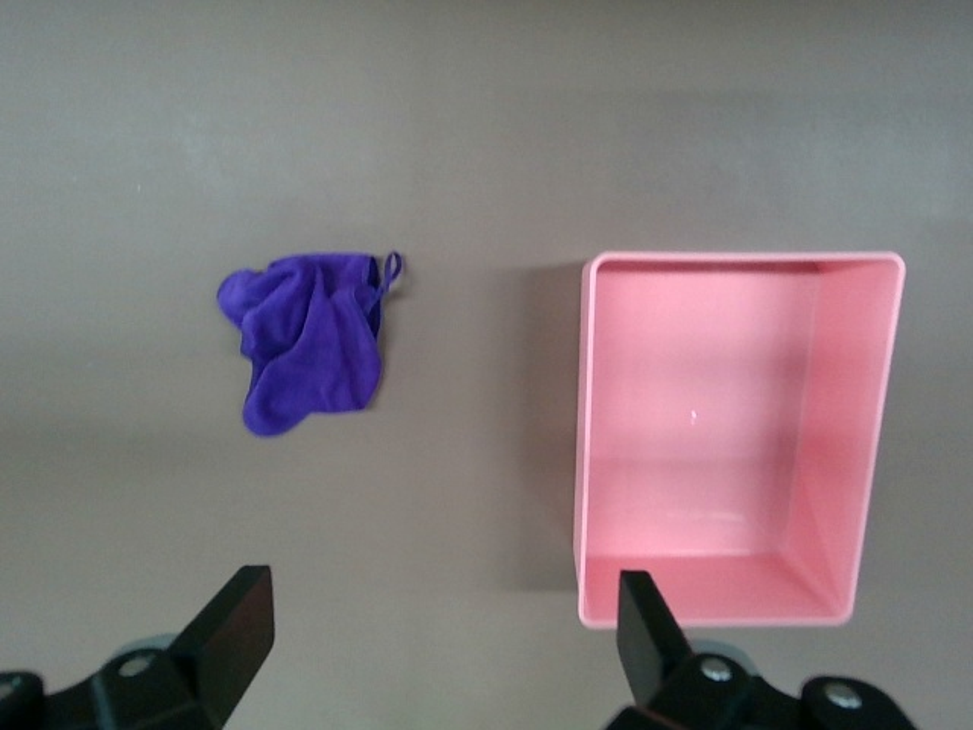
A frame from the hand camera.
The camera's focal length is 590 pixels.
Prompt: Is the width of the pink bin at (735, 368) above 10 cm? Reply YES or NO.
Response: YES.

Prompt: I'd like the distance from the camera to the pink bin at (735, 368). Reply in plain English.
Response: The distance from the camera to the pink bin at (735, 368) is 56.1 cm.

